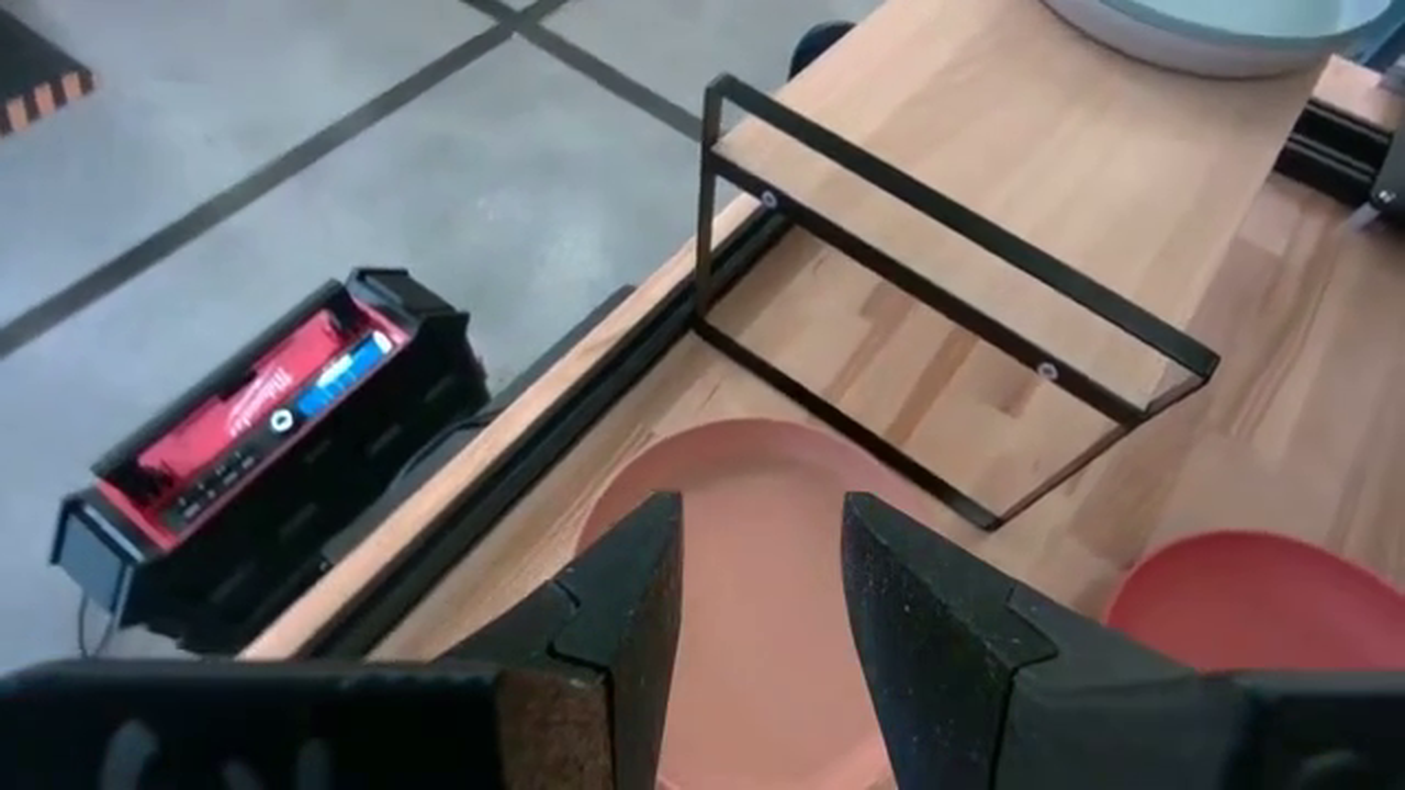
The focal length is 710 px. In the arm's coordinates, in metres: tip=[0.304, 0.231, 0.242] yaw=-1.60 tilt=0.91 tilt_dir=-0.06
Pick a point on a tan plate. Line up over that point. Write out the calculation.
Tan plate: pixel (767, 547)
Where the gripper would land: (708, 737)
Gap right in the picture ~ 0.030 m
Gap up in the picture ~ 0.091 m
Picture right, in the arm's axes = (cos(yaw), sin(yaw)) = (cos(-1.60), sin(-1.60)) = (-0.029, -1.000)
Picture up, in the arm's axes = (-sin(yaw), cos(yaw)) = (1.000, -0.029)
Move = gap right * picture right + gap up * picture up = 0.030 * (-0.029, -1.000) + 0.091 * (1.000, -0.029) = (0.090, -0.033) m
New position = tip + move = (0.304, 0.231) + (0.090, -0.033) = (0.394, 0.198) m
Length of the move = sqrt(0.090**2 + (-0.033)**2) = 0.096 m
Lined up already (within 0.02 m)? 0.096 >= 0.02, so no
